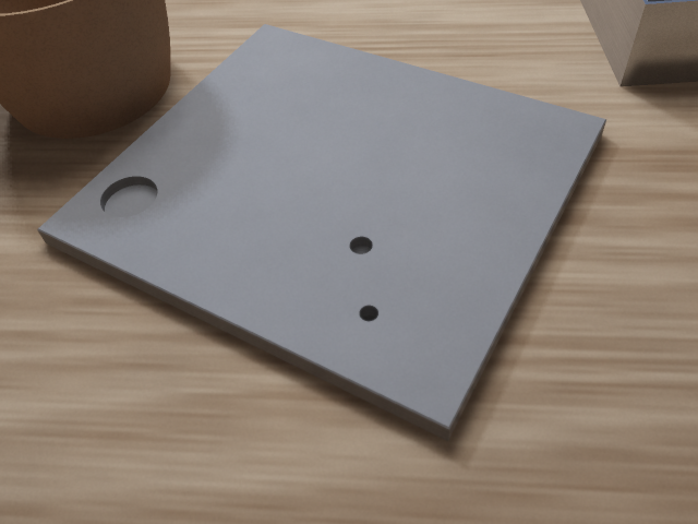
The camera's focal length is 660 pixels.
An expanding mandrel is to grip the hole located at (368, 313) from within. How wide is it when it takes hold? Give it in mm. 7 mm
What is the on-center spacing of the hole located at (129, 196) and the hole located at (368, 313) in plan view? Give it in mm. 112 mm
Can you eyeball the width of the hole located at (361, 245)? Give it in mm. 8 mm
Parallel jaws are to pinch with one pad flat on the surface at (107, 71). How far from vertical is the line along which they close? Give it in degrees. 83 degrees
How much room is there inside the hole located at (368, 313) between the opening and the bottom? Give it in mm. 6 mm
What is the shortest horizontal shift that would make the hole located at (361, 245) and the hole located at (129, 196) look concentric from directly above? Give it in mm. 97 mm
